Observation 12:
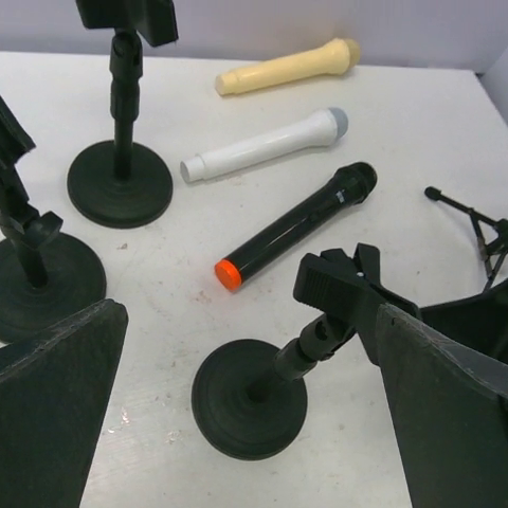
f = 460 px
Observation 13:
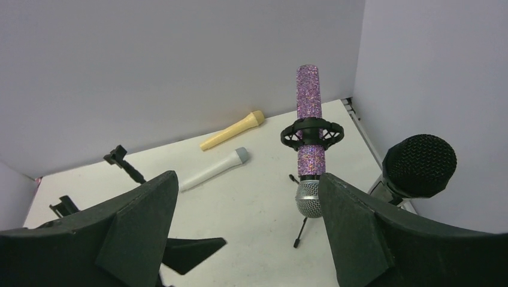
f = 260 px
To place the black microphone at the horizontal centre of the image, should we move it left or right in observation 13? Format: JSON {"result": "left"}
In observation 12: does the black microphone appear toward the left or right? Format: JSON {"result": "right"}
